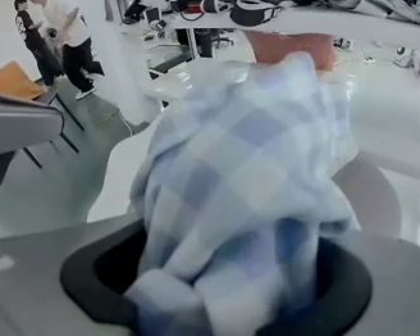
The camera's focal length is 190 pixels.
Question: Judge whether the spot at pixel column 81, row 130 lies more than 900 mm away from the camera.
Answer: yes

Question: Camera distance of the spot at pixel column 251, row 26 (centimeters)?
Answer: 39.5 cm

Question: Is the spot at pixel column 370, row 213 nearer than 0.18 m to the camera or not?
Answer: no

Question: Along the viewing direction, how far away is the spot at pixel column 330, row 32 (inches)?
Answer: 13.3 in

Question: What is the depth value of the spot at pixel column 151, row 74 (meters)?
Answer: 1.267 m

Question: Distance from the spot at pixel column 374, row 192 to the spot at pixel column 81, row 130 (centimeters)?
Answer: 194.8 cm

